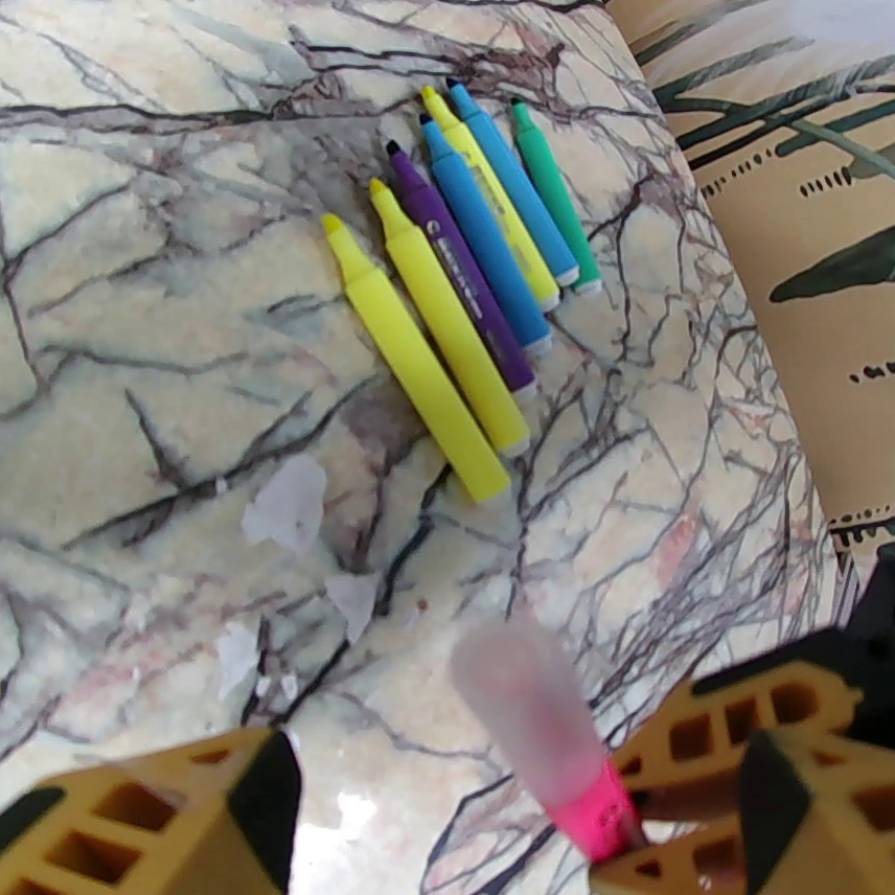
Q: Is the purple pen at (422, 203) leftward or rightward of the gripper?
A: left
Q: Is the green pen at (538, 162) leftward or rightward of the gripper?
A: right
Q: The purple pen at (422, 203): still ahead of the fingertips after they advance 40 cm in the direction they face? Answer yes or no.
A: no
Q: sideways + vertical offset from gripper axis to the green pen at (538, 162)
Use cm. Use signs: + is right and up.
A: (2.8, 4.3)
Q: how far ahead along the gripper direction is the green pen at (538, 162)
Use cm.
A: 32.1
